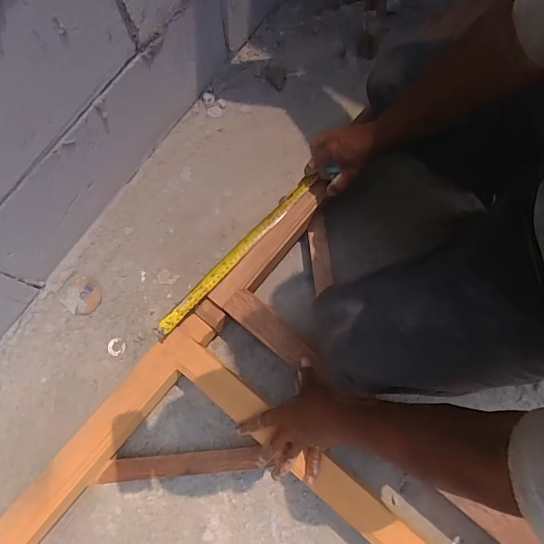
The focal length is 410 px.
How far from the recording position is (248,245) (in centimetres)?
65.1

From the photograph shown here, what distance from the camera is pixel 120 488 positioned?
663 millimetres

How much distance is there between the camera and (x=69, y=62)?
539mm

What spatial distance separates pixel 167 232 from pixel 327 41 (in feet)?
1.776

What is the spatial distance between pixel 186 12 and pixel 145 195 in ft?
1.074

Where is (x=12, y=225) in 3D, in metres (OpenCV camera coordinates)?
(-0.392, -0.071, 0.612)

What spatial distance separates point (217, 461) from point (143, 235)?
42.8 cm

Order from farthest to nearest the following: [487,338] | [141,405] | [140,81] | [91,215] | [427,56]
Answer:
[91,215] > [140,81] > [141,405] > [427,56] > [487,338]

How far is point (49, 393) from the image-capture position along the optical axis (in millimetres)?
704

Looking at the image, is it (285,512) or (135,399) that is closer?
(135,399)

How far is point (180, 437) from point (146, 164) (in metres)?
0.523

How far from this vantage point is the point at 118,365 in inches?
28.21

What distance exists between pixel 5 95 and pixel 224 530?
2.274 feet

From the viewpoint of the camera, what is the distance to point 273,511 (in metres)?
0.659

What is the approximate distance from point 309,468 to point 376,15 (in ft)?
2.681

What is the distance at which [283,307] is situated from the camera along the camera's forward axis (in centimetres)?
73.5

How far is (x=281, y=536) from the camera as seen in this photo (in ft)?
2.128

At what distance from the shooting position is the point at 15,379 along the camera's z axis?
71.0 cm

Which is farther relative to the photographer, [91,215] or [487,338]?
[91,215]

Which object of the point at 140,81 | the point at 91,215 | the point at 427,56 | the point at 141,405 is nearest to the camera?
the point at 427,56

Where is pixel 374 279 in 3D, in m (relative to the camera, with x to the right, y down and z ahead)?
(0.120, 0.009, 0.476)

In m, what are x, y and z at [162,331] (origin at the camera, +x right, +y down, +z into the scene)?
(-0.166, 0.090, 0.616)

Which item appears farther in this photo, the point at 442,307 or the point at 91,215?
the point at 91,215
